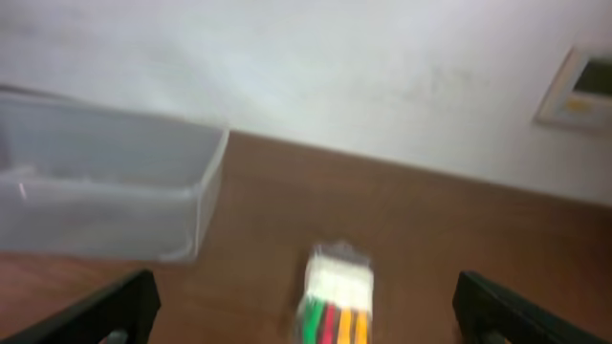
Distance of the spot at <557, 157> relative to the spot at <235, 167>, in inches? I get 23.1 inches.
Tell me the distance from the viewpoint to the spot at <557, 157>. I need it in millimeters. Somewhere near 570 millimeters.
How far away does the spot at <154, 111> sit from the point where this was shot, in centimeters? Around 66.4 centimeters.
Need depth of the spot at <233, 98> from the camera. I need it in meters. I'd estimate 0.621 meters.
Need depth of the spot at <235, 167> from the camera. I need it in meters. The depth is 0.515 meters.
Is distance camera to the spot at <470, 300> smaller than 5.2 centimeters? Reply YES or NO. NO
